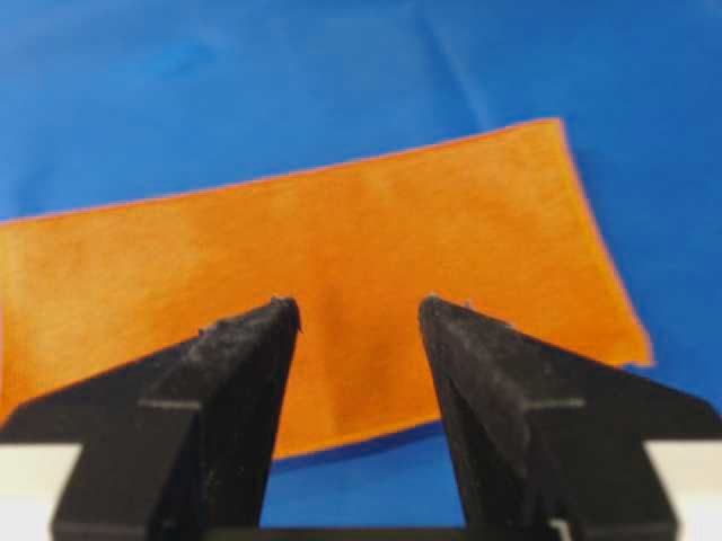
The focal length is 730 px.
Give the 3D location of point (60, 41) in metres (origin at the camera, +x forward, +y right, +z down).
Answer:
(0.459, -0.186, -0.151)

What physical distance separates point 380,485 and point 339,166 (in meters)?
0.172

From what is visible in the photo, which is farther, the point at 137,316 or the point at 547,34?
the point at 547,34

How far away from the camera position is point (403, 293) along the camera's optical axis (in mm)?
355

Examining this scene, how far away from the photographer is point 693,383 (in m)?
0.327

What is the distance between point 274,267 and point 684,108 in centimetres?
24.6

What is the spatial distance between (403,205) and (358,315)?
68 mm

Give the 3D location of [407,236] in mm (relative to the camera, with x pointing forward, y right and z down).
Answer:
(371, 26, -23)

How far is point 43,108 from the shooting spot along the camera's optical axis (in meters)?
0.431

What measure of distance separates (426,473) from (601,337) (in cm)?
10.3

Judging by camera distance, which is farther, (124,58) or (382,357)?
(124,58)

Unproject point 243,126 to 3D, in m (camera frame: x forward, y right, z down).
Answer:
(0.417, -0.064, -0.088)

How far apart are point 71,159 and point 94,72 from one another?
0.067 m

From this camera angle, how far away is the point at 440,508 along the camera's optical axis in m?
0.305

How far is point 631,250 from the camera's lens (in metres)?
0.364

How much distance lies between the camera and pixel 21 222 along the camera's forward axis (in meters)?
0.376

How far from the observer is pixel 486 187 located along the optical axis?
383 millimetres

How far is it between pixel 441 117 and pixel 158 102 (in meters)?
0.165

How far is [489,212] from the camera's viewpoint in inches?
14.78

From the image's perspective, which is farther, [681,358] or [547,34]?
[547,34]

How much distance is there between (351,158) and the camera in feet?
1.318
